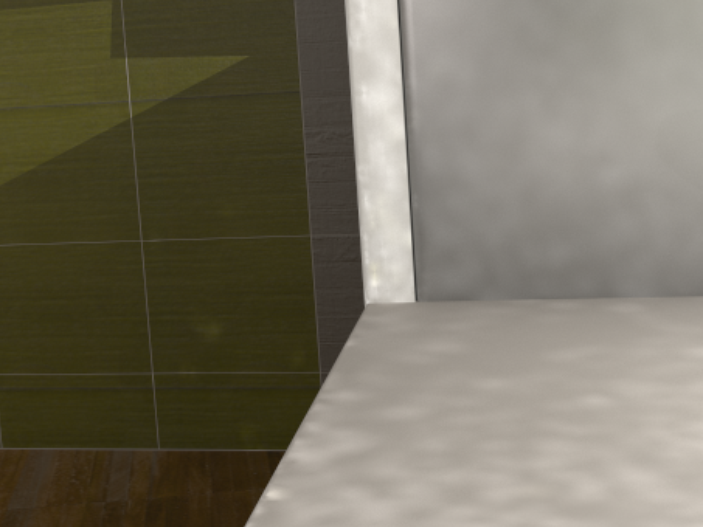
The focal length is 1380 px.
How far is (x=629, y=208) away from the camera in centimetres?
129

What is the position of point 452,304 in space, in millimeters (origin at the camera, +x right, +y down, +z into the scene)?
(94, 38, 1320)

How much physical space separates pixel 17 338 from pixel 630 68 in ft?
10.8

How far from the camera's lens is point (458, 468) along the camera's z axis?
891 millimetres

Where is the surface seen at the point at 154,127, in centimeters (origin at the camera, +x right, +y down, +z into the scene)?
(-59, -40, 406)

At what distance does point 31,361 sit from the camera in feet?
14.0

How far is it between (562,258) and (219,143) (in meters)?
2.82

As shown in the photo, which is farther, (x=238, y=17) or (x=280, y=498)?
(x=238, y=17)

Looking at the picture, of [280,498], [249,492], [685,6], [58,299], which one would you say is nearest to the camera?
[280,498]

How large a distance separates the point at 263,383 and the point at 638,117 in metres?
2.99

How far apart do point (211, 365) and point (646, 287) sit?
2.98 m

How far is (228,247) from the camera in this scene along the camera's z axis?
4104 millimetres

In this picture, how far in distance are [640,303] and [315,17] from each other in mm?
2763

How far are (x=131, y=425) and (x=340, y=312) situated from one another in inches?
30.0

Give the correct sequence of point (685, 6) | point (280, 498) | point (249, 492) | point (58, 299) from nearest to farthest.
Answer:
1. point (280, 498)
2. point (685, 6)
3. point (249, 492)
4. point (58, 299)

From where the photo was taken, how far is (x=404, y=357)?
45.3 inches

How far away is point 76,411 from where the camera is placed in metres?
4.29

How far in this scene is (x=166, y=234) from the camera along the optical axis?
162 inches

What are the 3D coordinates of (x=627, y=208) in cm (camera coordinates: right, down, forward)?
(25, -5, 129)

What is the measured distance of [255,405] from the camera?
4198 millimetres

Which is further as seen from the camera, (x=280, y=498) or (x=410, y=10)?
(x=410, y=10)

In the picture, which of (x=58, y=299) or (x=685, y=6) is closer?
(x=685, y=6)

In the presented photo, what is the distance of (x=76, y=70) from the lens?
13.3ft
